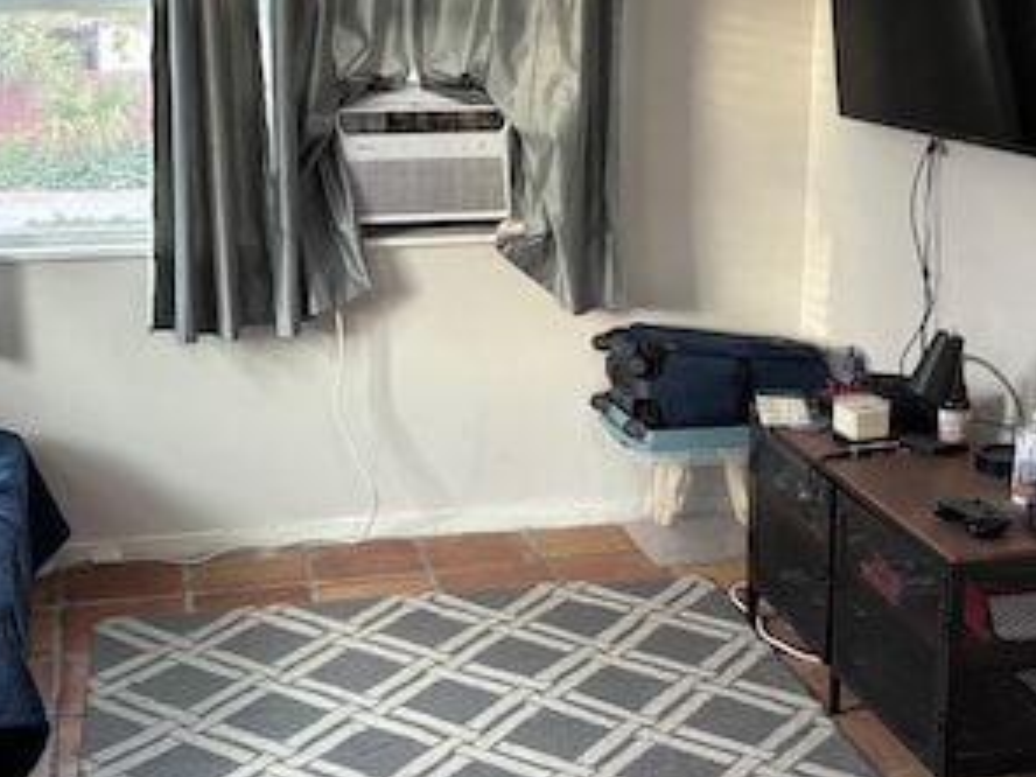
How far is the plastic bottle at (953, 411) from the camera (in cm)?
331.1
